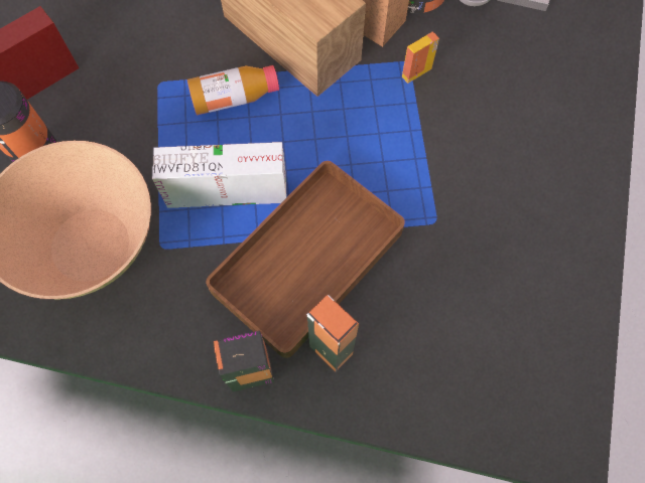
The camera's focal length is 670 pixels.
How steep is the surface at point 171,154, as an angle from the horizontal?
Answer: ~0°
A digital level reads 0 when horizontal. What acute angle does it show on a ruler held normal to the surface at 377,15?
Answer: ~0°
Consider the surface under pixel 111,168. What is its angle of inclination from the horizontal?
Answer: ~66°
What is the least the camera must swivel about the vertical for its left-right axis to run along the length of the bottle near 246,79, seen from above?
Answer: ~16°
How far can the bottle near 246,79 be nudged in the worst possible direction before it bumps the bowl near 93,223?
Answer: ~4.8 in
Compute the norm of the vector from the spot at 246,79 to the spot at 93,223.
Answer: ~9.5 in
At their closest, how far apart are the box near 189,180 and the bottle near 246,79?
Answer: ~3.0 in
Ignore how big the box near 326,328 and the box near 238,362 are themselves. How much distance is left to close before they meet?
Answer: ~1.8 in
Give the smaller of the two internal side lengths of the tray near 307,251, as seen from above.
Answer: ~4.4 in
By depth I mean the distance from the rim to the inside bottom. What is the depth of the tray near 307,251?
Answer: ~0.9 in
